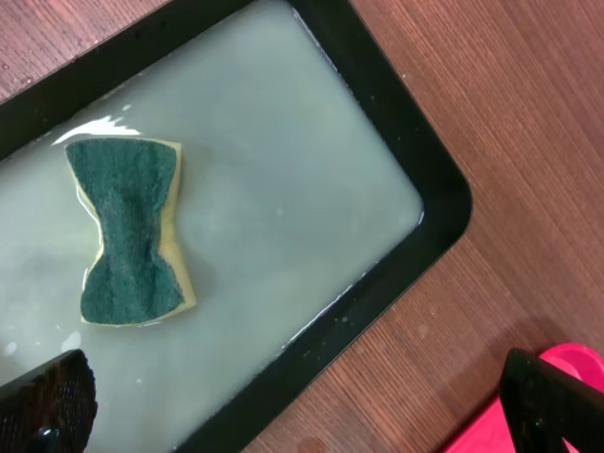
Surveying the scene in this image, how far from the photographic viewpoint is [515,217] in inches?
11.87

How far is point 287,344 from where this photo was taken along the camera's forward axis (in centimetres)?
24.2

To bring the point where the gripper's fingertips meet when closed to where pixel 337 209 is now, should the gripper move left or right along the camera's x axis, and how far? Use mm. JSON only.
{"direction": "right", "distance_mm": 24}

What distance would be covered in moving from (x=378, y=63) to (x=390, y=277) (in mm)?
122

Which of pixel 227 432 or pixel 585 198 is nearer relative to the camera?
pixel 227 432

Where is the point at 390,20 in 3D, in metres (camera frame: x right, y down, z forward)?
(0.059, -0.137, 0.272)

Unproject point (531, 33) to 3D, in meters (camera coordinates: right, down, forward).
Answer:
(0.175, -0.147, 0.310)

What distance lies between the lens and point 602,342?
0.327 m

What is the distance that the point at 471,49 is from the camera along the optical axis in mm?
292

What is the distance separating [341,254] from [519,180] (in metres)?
0.154

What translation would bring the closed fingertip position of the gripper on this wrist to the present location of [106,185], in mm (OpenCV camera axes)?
(-88, -53, 91)

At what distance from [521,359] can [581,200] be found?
0.974ft

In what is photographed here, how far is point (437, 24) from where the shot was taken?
0.931 feet

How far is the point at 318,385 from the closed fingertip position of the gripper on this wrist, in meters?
0.169

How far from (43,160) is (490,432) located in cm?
33.0

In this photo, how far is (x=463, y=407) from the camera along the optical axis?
284mm

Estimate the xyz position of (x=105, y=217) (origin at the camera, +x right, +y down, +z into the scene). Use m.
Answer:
(-0.091, -0.004, 0.187)

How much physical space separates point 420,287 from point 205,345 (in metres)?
0.144

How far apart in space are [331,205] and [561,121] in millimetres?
207

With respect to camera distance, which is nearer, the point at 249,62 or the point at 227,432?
the point at 227,432

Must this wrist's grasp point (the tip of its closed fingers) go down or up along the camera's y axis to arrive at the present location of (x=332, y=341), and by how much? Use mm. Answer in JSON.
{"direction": "down", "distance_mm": 30}

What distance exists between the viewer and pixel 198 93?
9.01 inches

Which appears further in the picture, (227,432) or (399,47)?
(399,47)

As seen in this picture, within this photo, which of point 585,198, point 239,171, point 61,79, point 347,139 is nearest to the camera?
point 61,79

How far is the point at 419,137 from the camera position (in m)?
0.239

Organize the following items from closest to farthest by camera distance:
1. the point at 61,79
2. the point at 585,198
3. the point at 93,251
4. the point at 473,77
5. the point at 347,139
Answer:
the point at 61,79 < the point at 93,251 < the point at 347,139 < the point at 473,77 < the point at 585,198

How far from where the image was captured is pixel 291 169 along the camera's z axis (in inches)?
9.64
